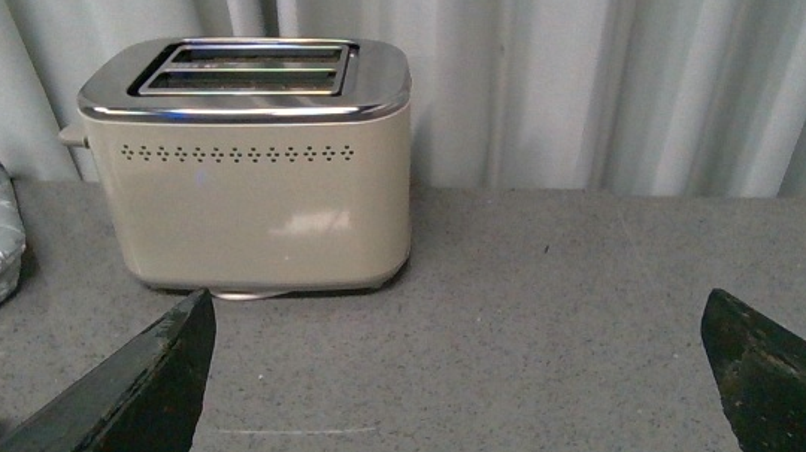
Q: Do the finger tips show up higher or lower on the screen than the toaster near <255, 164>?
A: lower
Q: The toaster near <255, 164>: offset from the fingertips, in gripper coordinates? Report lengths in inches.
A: left 4.4 in, down 5.5 in, forward 11.7 in
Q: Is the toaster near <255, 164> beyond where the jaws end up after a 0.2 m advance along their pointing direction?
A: yep
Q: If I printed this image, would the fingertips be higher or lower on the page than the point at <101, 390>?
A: higher
